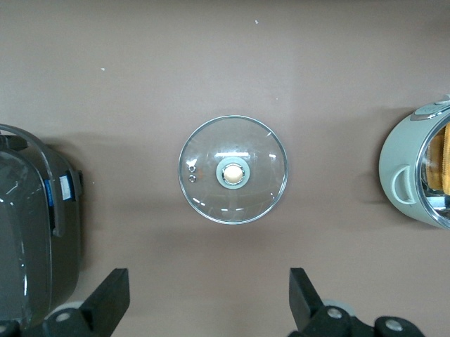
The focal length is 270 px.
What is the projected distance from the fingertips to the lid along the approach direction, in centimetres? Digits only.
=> 38.6
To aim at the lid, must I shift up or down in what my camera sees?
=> up
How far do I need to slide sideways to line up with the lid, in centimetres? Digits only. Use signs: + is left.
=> -2.1
